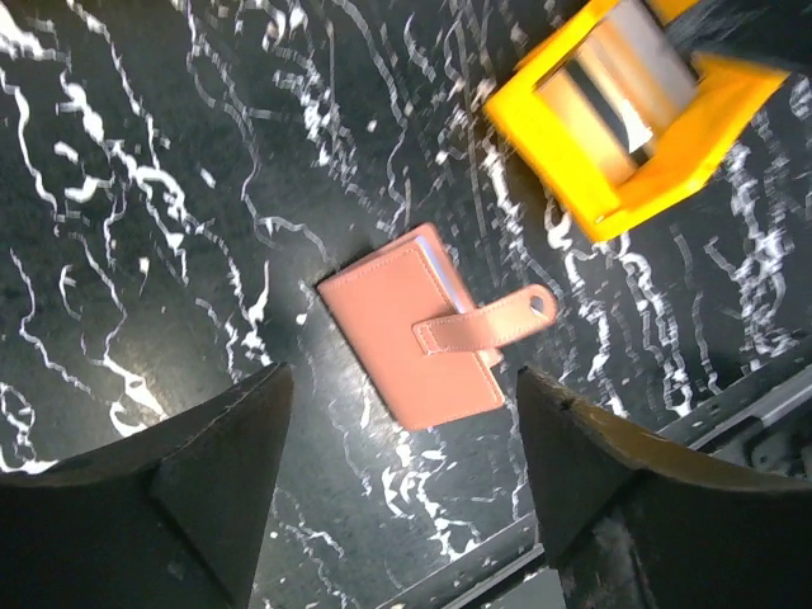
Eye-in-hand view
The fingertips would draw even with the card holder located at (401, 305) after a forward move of 9.0 centimetres.
